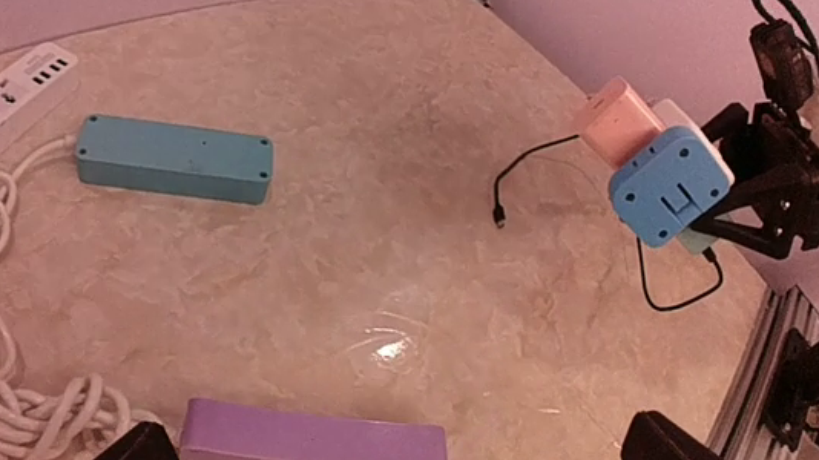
From the camera's view, to catch the purple power strip at [233, 437] before it topples sideways into the blue plug block at [674, 180], put the support on its left or right side? right
Which would be the incorrect pick if the instruction was 'take the one on the left in this view', the blue plug block at [674, 180] or the purple power strip at [233, 437]? the blue plug block
If rows were numbered upward starting from the bottom edge, which of the blue plug block at [674, 180] or the purple power strip at [233, 437] would be in a lower-numbered row? the purple power strip
